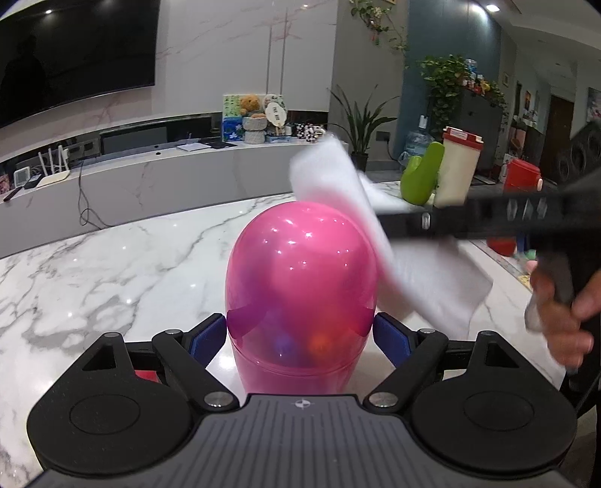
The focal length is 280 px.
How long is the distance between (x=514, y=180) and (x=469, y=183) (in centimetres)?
12.9

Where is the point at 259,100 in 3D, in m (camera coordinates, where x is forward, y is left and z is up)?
(1.521, 0.259, 0.916)

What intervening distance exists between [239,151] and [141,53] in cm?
81.3

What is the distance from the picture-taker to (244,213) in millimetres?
488

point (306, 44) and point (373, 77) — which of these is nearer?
point (306, 44)

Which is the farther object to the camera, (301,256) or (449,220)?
(449,220)

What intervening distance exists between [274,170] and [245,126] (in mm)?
320

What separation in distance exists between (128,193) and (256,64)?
3.513 ft

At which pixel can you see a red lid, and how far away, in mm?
[462,138], 448 mm

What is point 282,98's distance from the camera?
1632 mm

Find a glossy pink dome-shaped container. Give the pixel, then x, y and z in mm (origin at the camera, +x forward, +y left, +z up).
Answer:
[301, 281], at (106, 0, -11)

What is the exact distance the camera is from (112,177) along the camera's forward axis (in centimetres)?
112.2

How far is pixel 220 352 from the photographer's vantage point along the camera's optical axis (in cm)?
23.8

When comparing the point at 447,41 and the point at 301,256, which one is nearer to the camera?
the point at 301,256

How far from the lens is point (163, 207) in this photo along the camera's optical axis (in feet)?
4.435

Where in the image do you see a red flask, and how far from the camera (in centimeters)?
(520, 180), 36.1 centimeters

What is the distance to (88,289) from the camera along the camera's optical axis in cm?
28.1

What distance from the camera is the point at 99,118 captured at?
1.117 m

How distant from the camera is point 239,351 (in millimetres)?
125

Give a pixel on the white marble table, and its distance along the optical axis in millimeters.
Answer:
[112, 270], 318 millimeters

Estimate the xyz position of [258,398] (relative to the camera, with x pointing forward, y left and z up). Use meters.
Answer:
(0.060, 0.010, -0.035)
